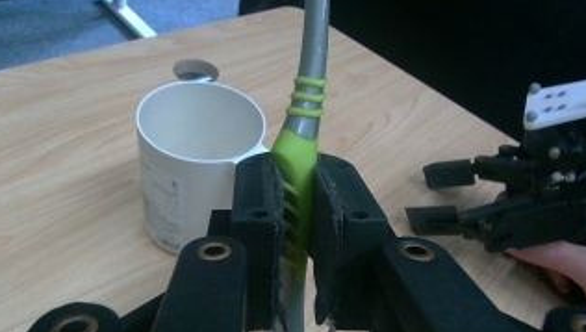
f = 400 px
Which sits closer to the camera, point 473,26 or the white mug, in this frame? The white mug
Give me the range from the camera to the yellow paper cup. No yellow paper cup in this image
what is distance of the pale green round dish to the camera Pale green round dish not visible
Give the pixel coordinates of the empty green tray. No empty green tray in view
